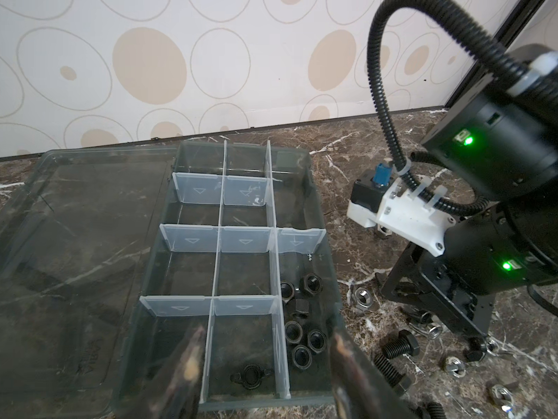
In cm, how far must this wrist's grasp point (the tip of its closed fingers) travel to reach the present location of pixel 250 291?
19.0

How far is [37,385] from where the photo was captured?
0.198m

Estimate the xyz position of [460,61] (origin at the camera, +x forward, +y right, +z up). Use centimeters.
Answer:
(60.5, 44.9, 34.4)

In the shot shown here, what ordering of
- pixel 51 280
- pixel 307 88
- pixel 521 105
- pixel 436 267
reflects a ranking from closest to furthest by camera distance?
pixel 521 105 → pixel 436 267 → pixel 51 280 → pixel 307 88

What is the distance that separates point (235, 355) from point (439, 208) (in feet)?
0.744

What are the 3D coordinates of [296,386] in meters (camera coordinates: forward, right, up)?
(0.233, 0.016, -0.162)

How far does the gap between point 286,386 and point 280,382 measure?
20 mm

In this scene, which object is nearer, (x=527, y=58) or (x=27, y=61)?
(x=527, y=58)

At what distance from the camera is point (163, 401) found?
59 mm

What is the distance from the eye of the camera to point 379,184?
8.83 inches

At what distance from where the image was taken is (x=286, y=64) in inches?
17.44

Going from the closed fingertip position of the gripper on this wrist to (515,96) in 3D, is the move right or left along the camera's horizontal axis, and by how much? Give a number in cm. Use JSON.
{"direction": "right", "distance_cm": 11.9}

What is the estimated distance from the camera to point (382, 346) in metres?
0.270

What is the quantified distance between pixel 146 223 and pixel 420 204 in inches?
12.44

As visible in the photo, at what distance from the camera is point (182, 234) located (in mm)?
261

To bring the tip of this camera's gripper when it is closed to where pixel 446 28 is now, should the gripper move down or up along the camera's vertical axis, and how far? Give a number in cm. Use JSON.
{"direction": "up", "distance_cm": 12.6}

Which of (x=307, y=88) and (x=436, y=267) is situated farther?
(x=307, y=88)

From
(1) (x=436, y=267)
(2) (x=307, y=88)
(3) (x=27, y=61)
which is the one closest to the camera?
(1) (x=436, y=267)

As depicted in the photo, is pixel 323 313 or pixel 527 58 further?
pixel 323 313

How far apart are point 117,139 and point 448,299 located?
51.4 centimetres

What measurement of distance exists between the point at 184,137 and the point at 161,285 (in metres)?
0.291

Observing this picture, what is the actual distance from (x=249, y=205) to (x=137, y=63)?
267 mm

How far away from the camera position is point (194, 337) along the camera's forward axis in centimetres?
8.7

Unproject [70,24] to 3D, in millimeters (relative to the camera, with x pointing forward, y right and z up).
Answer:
(289, -272, 225)

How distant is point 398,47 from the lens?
0.509 m

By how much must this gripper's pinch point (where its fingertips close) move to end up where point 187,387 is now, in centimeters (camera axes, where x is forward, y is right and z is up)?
(-2.8, -2.2, 0.1)

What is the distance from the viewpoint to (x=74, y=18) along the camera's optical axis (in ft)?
0.941
